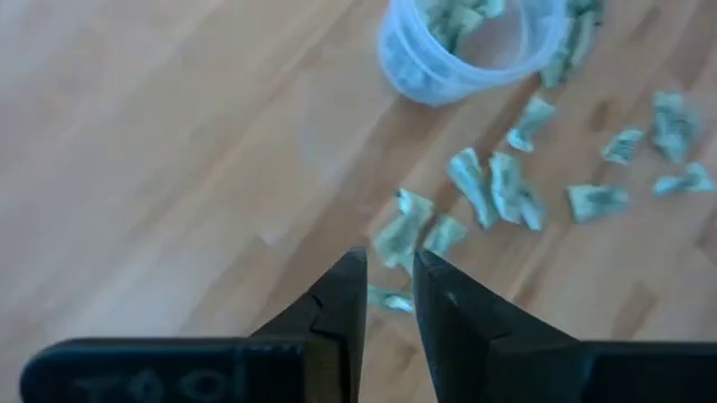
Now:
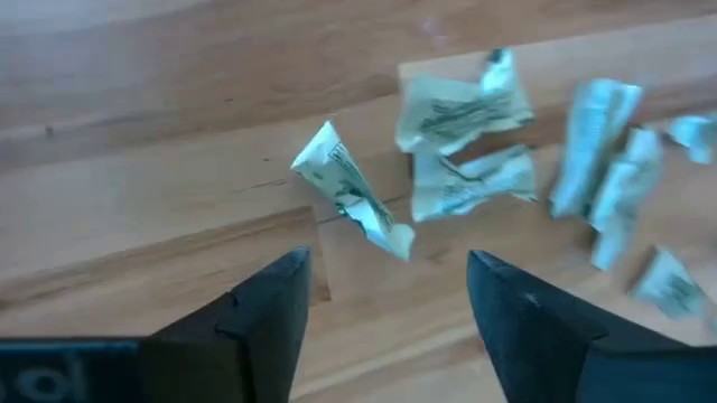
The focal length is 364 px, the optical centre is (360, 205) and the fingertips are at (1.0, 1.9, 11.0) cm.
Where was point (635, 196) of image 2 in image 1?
[515, 188]
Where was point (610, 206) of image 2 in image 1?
[503, 205]
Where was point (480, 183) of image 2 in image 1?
[435, 248]
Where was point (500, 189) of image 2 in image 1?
[446, 243]
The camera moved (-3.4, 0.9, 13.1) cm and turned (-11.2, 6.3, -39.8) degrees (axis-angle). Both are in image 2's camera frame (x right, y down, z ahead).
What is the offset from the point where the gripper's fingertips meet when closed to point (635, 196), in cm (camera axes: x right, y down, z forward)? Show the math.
Same point in image 1: (515, 188)
Lens distortion: small
Corrected for the turn = (515, 188) rotated by (11.2, -6.3, 39.8) degrees = (472, 210)
Parallax in x = 472 − 635 = -163 px
Pixels from centre = 472 − 360 = 112 px
Depth = (focal length × move right − pixels from centre × move ahead) ÷ parallax = (364 × (-3.4) − 112 × 13.1) ÷ (-163) = (-1237.6 − 1467.2) ÷ (-163) = -2704.8 ÷ (-163) = 16.6 cm
Right of the camera ≈ 12.7 cm
Down from the camera ≈ -0.4 cm
Offset = (right, down, depth) − fingertips = (12.7, -0.4, 16.6) − (1.0, 1.9, 11.0) = (11.7, -2.3, 5.6) cm
Would the fingertips close on that exact spot? no
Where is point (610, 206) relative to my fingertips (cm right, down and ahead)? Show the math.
Same point in image 1: (503, 205)
Lens distortion: small
Corrected for the turn = (503, 205) rotated by (11.2, -6.3, 39.8) degrees = (452, 216)
Parallax in x = 452 − 610 = -158 px
Pixels from centre = 452 − 360 = 92 px
Depth = (focal length × move right − pixels from centre × move ahead) ÷ parallax = (364 × (-3.4) − 92 × 13.1) ÷ (-158) = (-1237.6 − 1205.2) ÷ (-158) = -2442.8 ÷ (-158) = 15.5 cm
Right of the camera = (x − centre x) × depth ÷ focal length = (610 − 360) × 15.5 ÷ 364 = 10.6 cm
Down from the camera = (y − centre y) × depth ÷ focal length = (206 − 205) × 15.5 ÷ 364 = 0.0 cm
Offset = (right, down, depth) − fingertips = (10.6, 0.0, 15.5) − (1.0, 1.9, 11.0) = (9.6, -1.9, 4.5) cm
Would the fingertips close on that exact spot? no
